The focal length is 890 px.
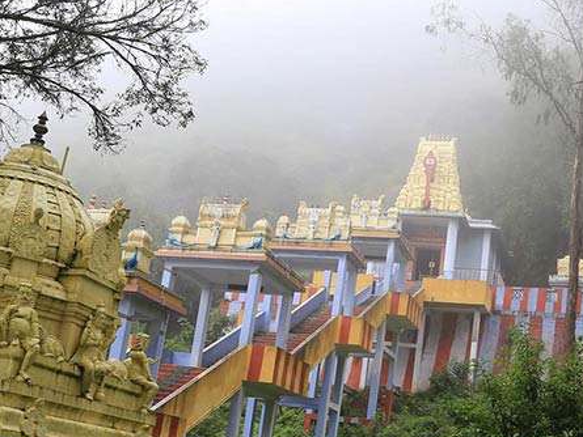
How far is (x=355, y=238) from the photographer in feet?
76.3

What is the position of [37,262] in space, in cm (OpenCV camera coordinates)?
(-183, 32, 667)

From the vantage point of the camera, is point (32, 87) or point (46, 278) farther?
point (32, 87)

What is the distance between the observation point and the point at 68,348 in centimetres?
669

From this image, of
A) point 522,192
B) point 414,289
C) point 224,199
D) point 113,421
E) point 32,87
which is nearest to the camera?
point 113,421

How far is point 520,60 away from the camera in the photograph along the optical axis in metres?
20.5

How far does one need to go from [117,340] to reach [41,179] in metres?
8.48

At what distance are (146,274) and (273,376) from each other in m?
2.69

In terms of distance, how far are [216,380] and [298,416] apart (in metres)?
10.7

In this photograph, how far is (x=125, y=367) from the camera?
22.1 feet

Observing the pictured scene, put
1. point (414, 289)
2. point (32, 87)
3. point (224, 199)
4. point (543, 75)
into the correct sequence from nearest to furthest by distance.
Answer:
point (32, 87) < point (224, 199) < point (543, 75) < point (414, 289)

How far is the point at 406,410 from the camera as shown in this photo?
22812 mm

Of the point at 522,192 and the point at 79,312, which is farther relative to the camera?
the point at 522,192

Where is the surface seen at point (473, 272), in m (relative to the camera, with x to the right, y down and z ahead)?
(5.78, 1.73, 27.91)

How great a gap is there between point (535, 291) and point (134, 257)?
1491cm

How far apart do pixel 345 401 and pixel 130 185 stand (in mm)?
29963

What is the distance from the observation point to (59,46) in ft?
27.3

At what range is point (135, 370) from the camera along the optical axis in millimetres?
6797

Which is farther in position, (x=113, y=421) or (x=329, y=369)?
(x=329, y=369)

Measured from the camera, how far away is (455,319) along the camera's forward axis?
84.1 feet

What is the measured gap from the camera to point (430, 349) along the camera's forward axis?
1013 inches

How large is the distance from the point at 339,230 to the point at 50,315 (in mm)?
13221

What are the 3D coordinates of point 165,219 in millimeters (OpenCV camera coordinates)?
(-6321, 56, 46188)
